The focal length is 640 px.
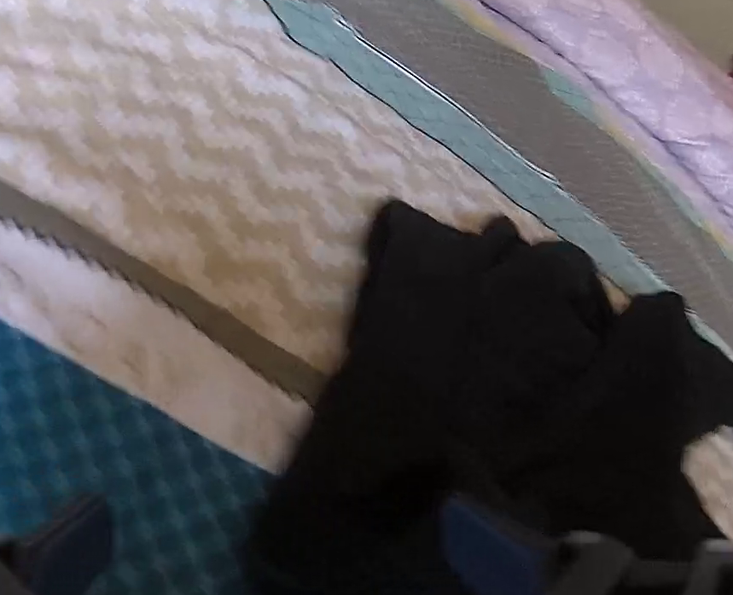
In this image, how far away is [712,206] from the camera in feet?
3.184

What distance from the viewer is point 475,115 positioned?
0.536 meters

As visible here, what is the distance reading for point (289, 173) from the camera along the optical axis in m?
0.335

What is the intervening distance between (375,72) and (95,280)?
320 mm

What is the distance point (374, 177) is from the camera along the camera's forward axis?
15.03 inches

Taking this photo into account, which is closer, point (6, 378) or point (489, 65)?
point (6, 378)

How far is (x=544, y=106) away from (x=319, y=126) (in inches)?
15.05

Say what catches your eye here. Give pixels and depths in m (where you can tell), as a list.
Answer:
- patterned bedspread (32,94): 0.258 m
- black pants (510,366)

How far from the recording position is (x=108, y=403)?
0.648 ft

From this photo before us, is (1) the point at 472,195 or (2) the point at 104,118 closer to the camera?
(2) the point at 104,118

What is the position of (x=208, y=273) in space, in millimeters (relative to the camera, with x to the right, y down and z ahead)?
(-65, -11, 260)

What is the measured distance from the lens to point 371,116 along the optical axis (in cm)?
42.6

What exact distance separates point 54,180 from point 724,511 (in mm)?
518

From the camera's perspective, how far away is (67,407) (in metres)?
0.188

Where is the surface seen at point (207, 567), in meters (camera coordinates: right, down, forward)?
(-0.049, 0.086, 0.185)

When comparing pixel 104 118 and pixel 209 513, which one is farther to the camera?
pixel 104 118

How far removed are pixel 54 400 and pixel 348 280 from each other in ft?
0.528

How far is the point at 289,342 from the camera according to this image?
0.265 meters
